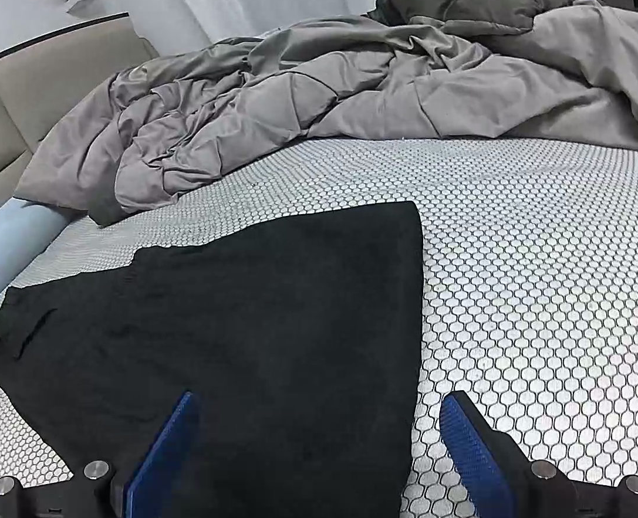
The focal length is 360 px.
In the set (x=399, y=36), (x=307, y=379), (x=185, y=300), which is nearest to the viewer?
(x=307, y=379)

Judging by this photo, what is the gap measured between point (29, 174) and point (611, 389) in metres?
1.04

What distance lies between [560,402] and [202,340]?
0.703ft

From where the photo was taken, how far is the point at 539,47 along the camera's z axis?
35.1 centimetres

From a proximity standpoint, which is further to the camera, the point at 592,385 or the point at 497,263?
the point at 497,263

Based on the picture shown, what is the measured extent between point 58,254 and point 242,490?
66.3cm

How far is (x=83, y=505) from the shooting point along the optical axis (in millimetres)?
55

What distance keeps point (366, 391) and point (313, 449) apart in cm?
3.8

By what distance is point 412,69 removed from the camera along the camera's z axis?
511mm

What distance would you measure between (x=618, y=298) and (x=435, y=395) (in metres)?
0.13

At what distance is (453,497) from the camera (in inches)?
4.84

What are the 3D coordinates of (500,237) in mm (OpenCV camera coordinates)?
(137, -19, 253)

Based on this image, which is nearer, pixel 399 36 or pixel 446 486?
pixel 446 486

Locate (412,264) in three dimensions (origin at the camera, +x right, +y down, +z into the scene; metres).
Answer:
(0.060, 0.003, 0.232)

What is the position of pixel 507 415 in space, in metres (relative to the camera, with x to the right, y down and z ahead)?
(0.090, 0.071, 0.144)

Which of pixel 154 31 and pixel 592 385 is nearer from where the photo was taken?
pixel 592 385

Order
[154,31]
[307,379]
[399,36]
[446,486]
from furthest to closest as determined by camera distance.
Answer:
[154,31]
[399,36]
[307,379]
[446,486]

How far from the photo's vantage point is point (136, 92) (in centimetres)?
72.5

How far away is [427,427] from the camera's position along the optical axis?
0.15 meters

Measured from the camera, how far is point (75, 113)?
70.9 cm

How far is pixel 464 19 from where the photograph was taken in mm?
431

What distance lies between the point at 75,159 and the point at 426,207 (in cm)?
76.2

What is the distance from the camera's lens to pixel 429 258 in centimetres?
25.7
